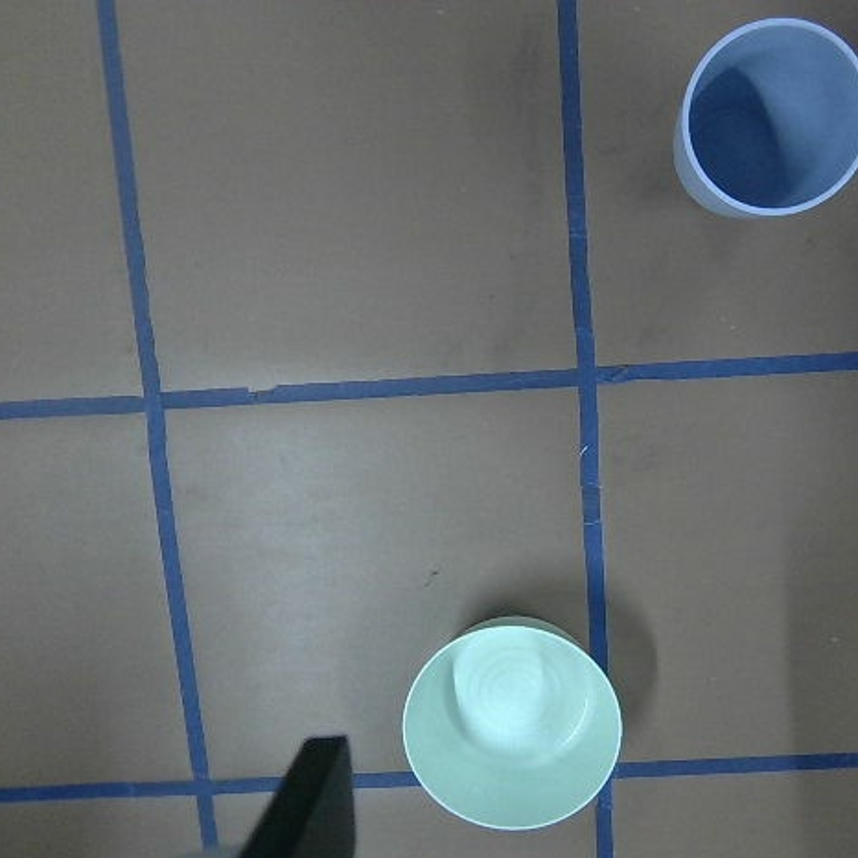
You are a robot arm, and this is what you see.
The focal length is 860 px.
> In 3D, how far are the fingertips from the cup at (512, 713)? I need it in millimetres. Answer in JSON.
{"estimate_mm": 364}
